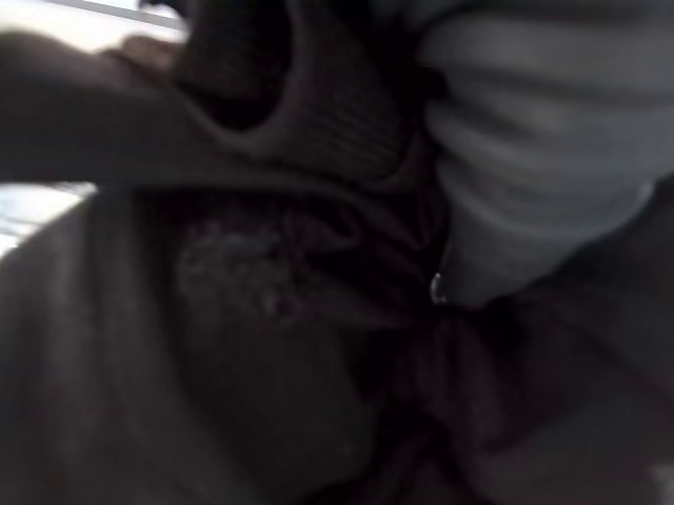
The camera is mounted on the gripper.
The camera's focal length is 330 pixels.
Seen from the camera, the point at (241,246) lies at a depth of 0.061m.
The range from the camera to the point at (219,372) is 0.060m.
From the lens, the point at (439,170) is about 0.067m away.
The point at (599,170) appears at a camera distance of 0.053m.
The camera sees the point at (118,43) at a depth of 0.052m.
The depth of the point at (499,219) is 0.064m.
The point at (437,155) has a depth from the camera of 0.067m.
